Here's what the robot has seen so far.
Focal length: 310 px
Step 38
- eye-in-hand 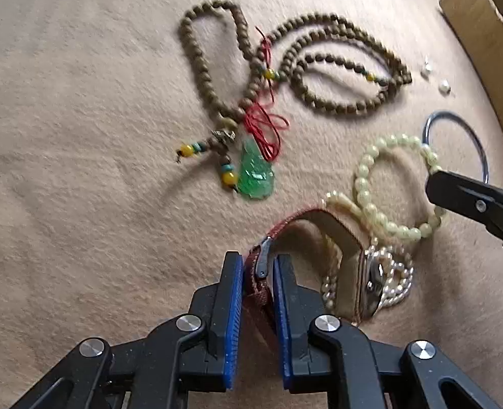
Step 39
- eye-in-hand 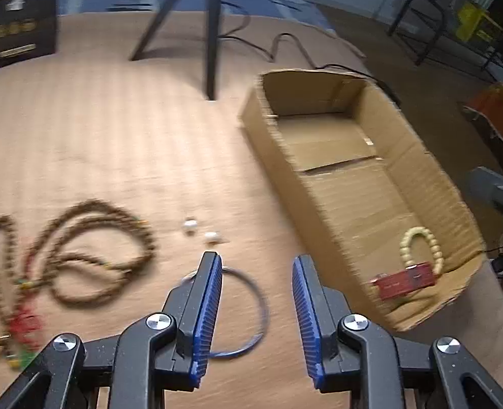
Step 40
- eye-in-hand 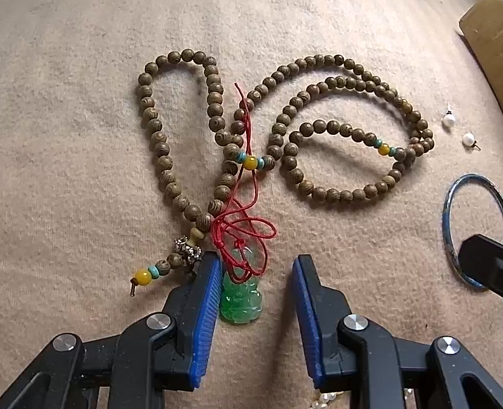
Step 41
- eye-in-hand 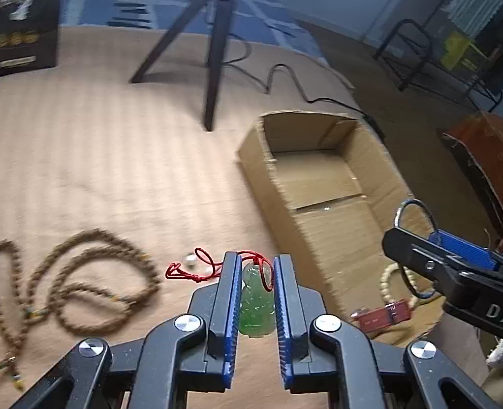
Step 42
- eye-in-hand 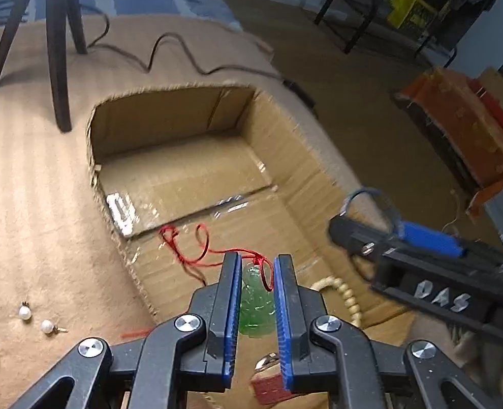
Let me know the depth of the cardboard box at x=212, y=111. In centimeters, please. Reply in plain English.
Looks like 28.8 cm.
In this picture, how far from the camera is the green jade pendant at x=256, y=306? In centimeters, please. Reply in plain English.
Approximately 12.6 cm.
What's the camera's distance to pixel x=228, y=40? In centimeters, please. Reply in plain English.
I'd say 45.8 cm.
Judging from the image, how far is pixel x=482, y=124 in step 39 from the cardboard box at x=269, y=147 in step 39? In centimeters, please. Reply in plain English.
~159.4 cm
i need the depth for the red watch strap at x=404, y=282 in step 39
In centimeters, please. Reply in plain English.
21.4 cm from the camera.
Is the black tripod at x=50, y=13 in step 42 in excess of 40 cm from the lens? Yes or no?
no
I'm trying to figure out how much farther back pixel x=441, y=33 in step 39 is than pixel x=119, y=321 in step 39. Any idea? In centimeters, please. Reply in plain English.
111.2 cm.
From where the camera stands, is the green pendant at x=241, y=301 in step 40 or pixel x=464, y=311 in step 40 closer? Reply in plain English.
The green pendant at x=241, y=301 in step 40, it seems.
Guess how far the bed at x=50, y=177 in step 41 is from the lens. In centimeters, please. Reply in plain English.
Roughly 25.1 cm from the viewpoint.
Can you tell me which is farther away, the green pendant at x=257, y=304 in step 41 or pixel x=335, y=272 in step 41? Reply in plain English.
Pixel x=335, y=272 in step 41 is further away.
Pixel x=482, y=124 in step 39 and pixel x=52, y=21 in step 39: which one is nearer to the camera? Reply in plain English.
Pixel x=52, y=21 in step 39 is in front.
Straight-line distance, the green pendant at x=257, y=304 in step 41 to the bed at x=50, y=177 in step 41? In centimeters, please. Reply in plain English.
Around 23.6 cm, point to point.
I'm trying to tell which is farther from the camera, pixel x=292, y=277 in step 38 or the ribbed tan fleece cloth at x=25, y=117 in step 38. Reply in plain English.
The ribbed tan fleece cloth at x=25, y=117 in step 38 is further.
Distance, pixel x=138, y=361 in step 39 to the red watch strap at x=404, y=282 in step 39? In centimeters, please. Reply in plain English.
Close to 20.8 cm.
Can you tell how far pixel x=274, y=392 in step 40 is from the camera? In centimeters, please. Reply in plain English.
11.2 cm from the camera.
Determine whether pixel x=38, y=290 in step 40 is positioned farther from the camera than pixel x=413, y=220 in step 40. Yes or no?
no
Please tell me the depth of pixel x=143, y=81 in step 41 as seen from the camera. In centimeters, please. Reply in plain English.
Looks like 36.7 cm.
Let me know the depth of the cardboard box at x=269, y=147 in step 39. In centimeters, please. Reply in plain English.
I'd estimate 26.7 cm.
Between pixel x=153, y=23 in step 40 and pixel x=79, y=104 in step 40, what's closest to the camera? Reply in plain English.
Pixel x=79, y=104 in step 40, I think.
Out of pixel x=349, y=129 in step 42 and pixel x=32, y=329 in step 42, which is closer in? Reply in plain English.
It's pixel x=32, y=329 in step 42.
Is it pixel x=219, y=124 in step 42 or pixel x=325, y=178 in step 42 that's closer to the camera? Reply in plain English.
Closer: pixel x=325, y=178 in step 42
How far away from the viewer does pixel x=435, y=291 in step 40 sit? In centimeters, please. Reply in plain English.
Depth: 13.8 cm.
